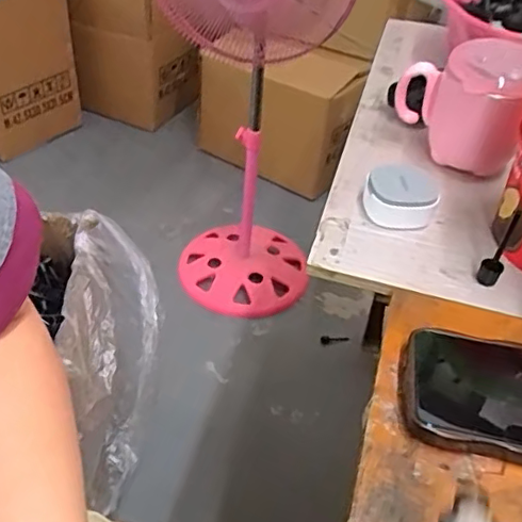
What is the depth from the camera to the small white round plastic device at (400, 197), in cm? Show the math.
Edge pixels: (361, 198), (439, 198)
True span across the line of sight ≈ 6.3 cm
Apparent span = 439 - 361 = 78 px
Focal length ≈ 620 px
Distance from the camera = focal length × true span / apparent span = 620 × 6.3 / 78 = 50.1 cm
